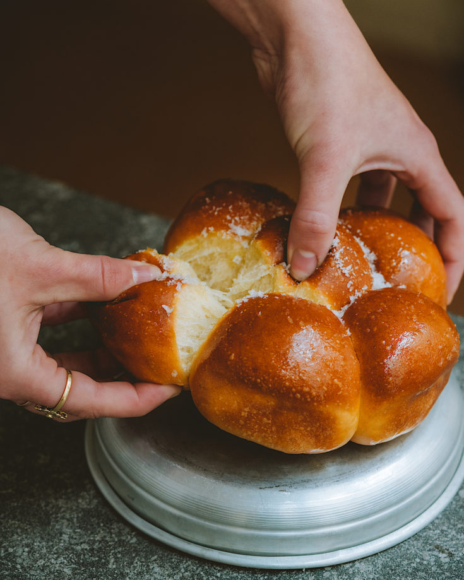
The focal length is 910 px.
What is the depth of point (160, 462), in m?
0.408
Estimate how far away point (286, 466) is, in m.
0.404
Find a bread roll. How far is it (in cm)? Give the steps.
Location: (279, 375)
Endpoints: (206, 341), (358, 413)
Apparent span = √((358 − 206)² + (413 − 341)²) = 168 px
Real span ≈ 6.9 cm
Depth = focal length × real span / apparent span = 910 × 6.9 / 168 = 37.4 cm
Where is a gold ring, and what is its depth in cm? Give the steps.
Location: (60, 402)
Endpoints: (48, 417), (72, 374)
Apparent span = √((72 − 48)² + (417 − 374)²) = 49 px
Real span ≈ 2.2 cm
Depth = focal length × real span / apparent span = 910 × 2.2 / 49 = 40.9 cm
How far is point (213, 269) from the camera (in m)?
0.434
